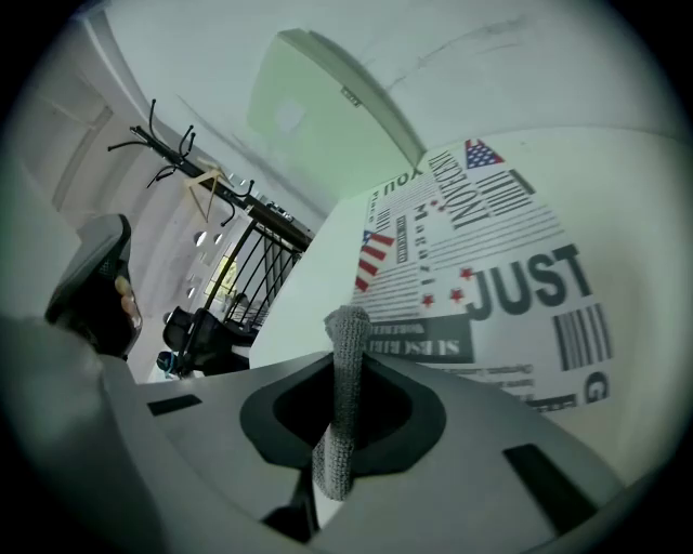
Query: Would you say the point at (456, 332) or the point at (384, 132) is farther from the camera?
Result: The point at (384, 132), by depth.
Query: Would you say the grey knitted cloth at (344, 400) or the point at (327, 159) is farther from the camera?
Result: The point at (327, 159), by depth.
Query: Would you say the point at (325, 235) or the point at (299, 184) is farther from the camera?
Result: The point at (299, 184), by depth.
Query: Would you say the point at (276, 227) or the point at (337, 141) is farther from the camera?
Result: The point at (276, 227), by depth.
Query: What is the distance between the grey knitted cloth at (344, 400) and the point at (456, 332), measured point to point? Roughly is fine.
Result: Somewhere around 7 cm.
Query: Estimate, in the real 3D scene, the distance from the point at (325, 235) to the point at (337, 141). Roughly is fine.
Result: My estimate is 21 cm.
